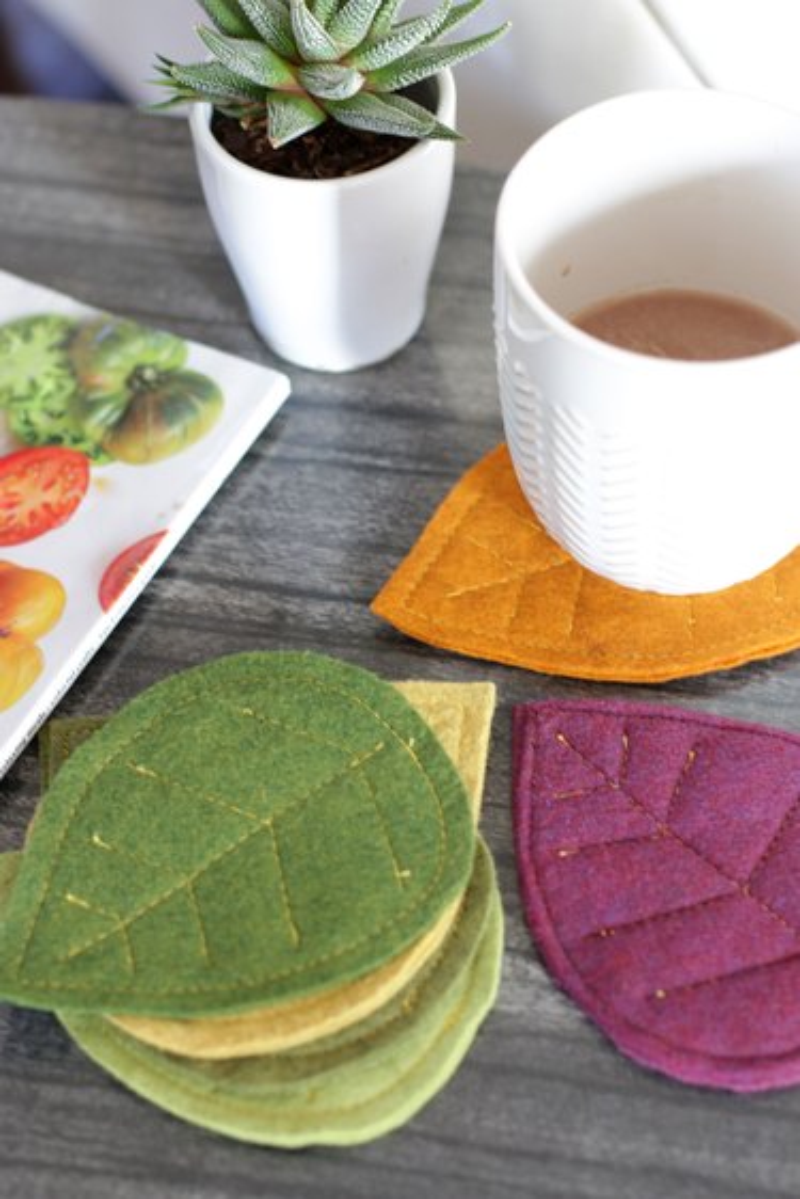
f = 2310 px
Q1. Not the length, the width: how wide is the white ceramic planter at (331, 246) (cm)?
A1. 6.2 cm

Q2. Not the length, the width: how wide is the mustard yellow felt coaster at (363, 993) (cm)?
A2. 10.2 cm

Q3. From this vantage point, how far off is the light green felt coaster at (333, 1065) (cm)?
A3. 54.8 cm

